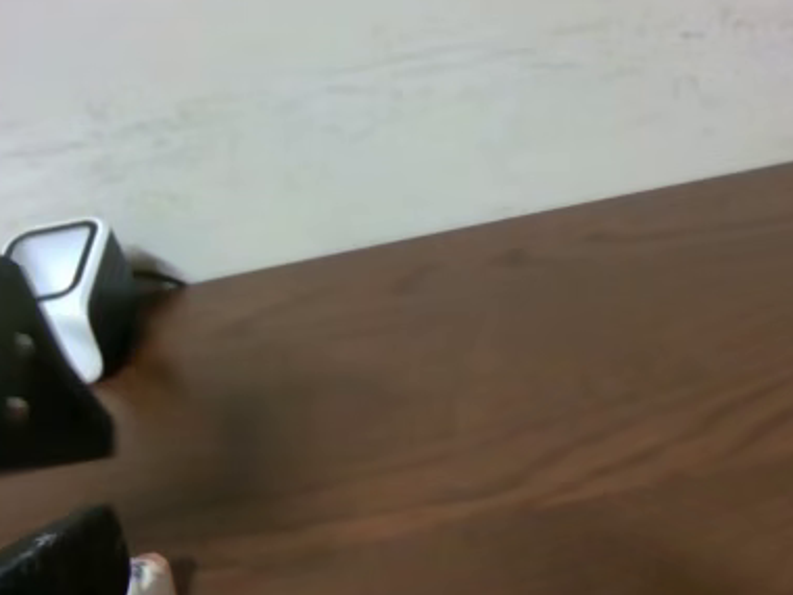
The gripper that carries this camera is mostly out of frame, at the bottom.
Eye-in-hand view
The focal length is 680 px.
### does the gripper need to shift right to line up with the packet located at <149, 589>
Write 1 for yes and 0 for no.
0

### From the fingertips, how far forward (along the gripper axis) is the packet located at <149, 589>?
The packet located at <149, 589> lies ahead of the gripper tips, along the gripper axis, by 13.8 cm.

